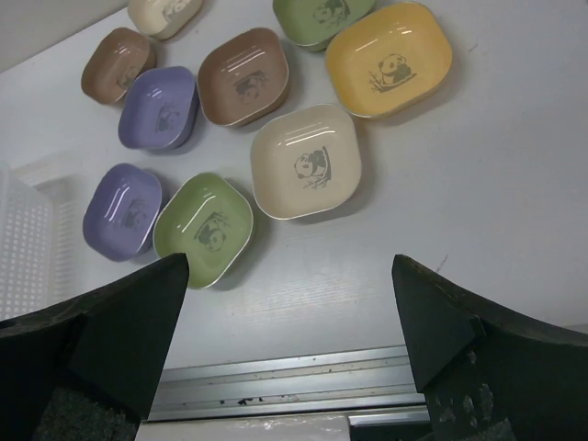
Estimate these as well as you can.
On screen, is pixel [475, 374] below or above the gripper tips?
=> Below
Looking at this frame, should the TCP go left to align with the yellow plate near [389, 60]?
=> No
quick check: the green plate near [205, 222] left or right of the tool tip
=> Left
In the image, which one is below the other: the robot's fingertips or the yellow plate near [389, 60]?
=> The robot's fingertips
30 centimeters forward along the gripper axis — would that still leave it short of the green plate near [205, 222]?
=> No
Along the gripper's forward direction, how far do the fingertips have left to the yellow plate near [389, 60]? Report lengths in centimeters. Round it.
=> 38 centimeters
